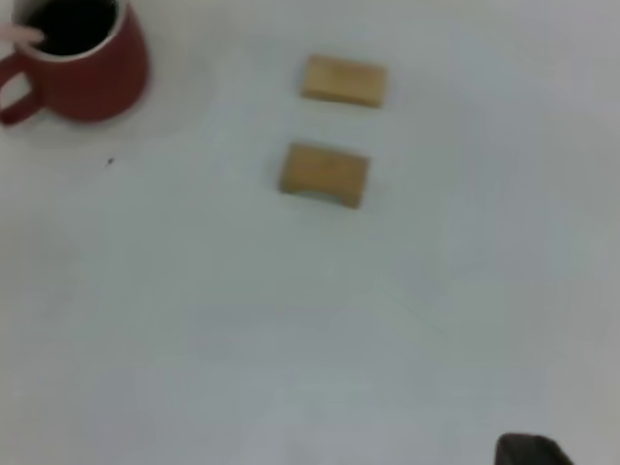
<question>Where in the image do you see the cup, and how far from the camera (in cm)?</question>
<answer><78, 58>, 57.6 cm</answer>
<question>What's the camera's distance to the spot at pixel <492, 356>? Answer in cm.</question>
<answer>60.3 cm.</answer>
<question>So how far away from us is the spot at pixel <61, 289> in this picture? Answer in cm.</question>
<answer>60.6 cm.</answer>
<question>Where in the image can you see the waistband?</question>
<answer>Not in the image.</answer>
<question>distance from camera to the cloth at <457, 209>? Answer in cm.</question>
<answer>Not in the image.</answer>
